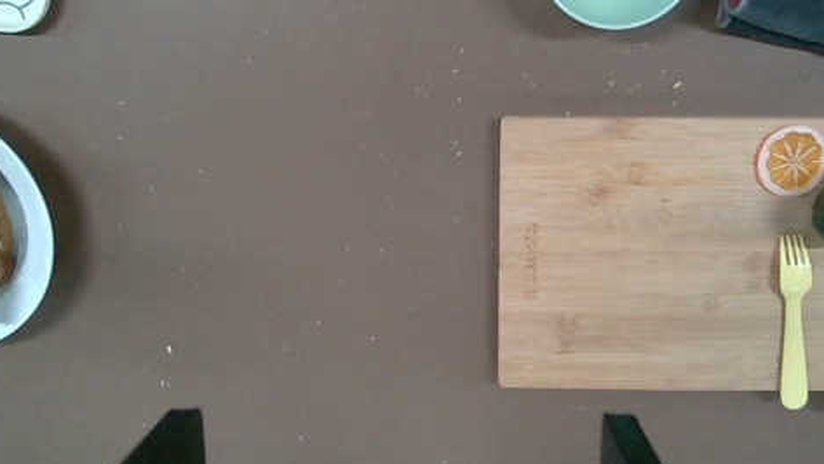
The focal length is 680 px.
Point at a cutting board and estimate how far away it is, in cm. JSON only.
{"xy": [641, 225], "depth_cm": 55.4}
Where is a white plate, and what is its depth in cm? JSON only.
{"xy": [9, 304], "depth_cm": 58.5}
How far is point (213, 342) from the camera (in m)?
0.614
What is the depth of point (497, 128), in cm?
55.6
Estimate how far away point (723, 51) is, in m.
0.534
